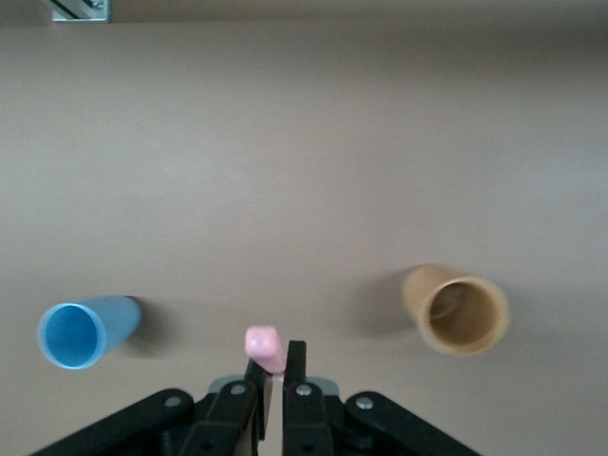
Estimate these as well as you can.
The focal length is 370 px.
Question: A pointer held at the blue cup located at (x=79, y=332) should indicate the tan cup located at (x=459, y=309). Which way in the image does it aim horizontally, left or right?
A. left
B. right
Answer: B. right

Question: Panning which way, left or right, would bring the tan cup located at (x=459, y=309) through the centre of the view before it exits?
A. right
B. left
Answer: A. right

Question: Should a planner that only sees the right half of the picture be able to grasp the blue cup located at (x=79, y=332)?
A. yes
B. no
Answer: B. no

